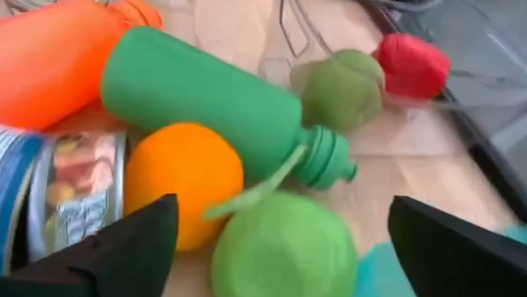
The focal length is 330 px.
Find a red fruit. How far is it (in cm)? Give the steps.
Pixel: (412, 63)
Endpoints: (403, 97), (418, 38)
Apparent span = √((418 − 403)² + (97 − 38)²) = 61 px
Real span ≈ 6.3 cm
Distance = focal length × real span / apparent span = 330 × 6.3 / 61 = 34.1 cm
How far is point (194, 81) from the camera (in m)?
0.19
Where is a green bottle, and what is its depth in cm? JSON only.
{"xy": [208, 100], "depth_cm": 19.0}
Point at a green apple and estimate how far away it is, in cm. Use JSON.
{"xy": [285, 261], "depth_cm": 15.6}
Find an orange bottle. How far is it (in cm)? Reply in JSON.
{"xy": [18, 60], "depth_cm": 18.4}
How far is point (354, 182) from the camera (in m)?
0.29
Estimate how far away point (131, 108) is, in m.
0.19
